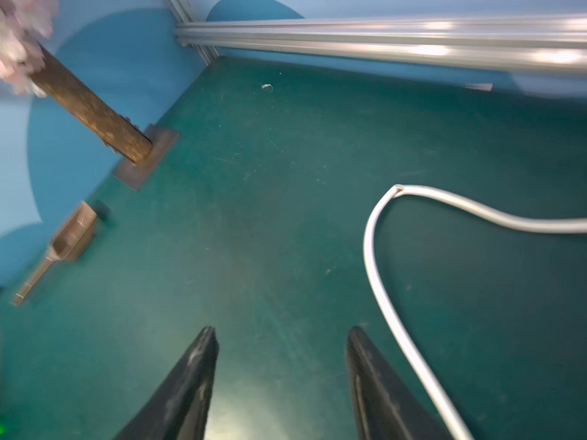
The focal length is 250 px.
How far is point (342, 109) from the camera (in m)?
0.373
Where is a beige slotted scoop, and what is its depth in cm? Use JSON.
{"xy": [70, 240], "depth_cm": 50.3}
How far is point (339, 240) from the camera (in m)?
0.276
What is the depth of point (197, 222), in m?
0.388
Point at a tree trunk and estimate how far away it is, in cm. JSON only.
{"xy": [55, 80], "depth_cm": 40.8}
